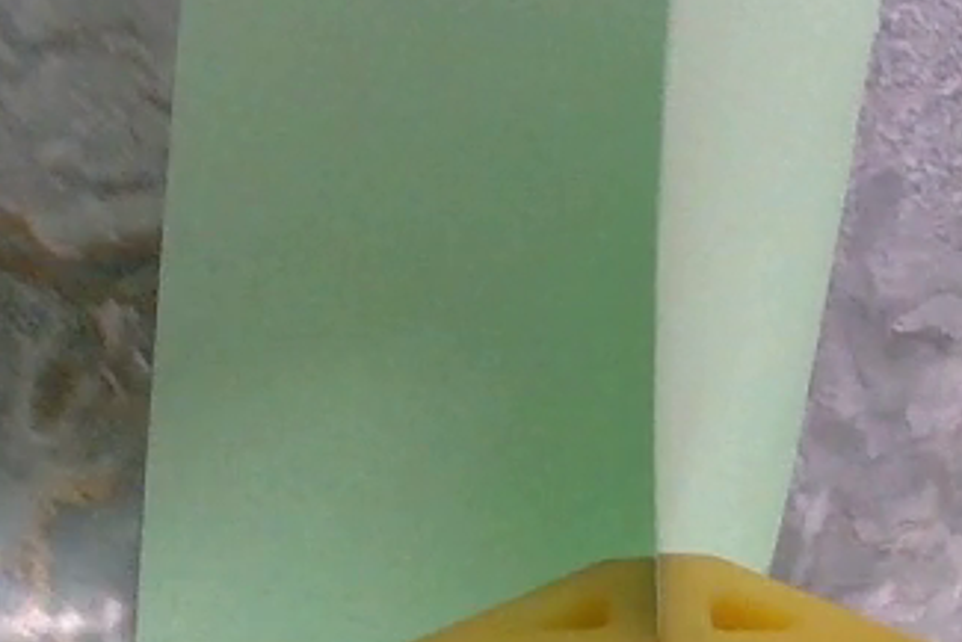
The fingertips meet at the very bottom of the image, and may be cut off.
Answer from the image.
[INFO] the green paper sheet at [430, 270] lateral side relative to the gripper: Left.
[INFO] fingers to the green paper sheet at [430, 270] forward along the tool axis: 32 millimeters.
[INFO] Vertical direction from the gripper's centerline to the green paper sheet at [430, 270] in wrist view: Up.
